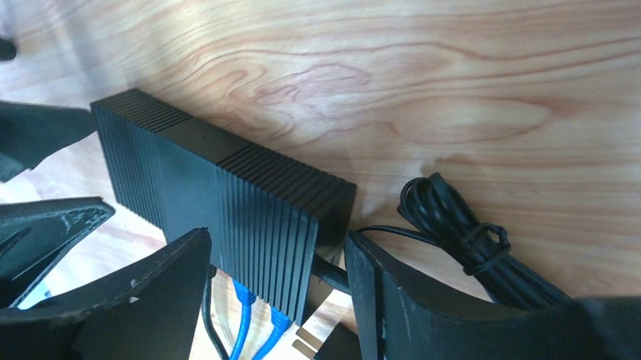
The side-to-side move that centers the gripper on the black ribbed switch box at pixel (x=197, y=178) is 3.5 cm left.
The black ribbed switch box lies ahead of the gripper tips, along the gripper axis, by 2.0 cm.
